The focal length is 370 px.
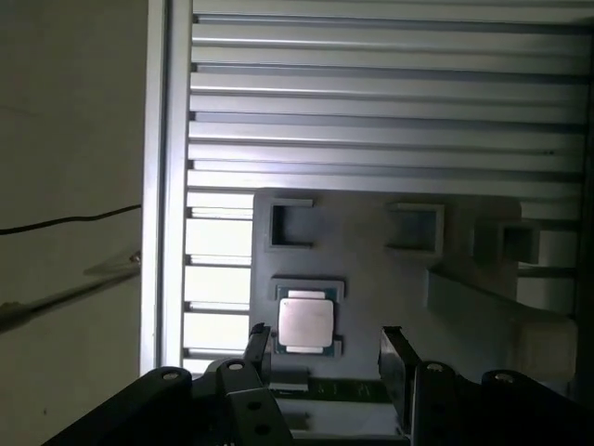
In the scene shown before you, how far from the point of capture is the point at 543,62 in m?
0.29

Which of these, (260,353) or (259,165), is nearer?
(260,353)

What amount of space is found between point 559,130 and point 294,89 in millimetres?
219

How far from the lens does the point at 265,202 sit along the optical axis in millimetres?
260

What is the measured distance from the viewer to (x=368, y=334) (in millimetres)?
299

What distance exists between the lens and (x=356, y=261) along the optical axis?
297mm

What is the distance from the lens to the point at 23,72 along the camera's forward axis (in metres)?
1.11

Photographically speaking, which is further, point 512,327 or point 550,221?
point 550,221

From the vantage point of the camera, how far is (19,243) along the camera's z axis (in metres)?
1.13

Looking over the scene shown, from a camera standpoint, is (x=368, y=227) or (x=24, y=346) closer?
(x=368, y=227)

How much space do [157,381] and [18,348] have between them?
54.97 inches

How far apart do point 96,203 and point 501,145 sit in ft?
3.75

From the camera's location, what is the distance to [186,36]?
0.982 feet

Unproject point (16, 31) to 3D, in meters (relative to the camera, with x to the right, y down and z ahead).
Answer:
(-0.858, -0.597, 1.108)

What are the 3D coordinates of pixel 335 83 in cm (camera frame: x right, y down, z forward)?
(3.1, -11.8, 29.9)

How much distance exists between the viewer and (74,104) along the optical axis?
1111 millimetres

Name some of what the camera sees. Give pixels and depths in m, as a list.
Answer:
- cpu (306, 321): 0.284 m

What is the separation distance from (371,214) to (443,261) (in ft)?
0.23
